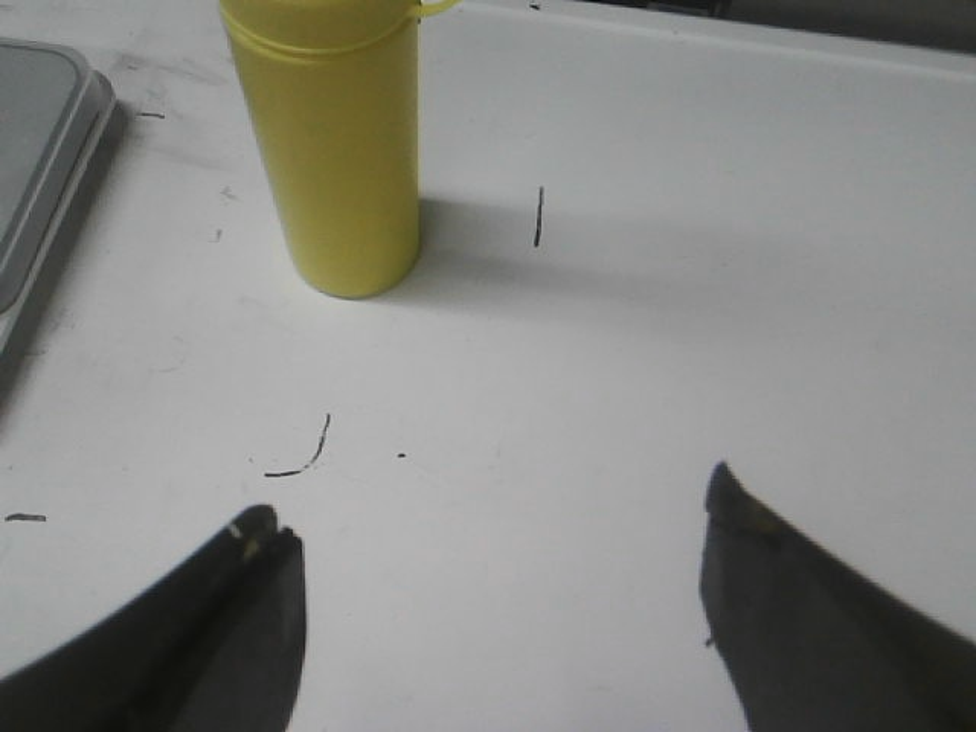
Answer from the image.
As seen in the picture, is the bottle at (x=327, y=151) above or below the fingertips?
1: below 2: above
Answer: 2: above
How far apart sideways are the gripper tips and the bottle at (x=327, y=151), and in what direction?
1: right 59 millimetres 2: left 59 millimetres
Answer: 2: left 59 millimetres
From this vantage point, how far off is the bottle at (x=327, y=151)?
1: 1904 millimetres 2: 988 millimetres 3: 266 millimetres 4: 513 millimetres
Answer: 3: 266 millimetres
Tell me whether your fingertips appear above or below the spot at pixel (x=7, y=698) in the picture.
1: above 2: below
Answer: 1: above
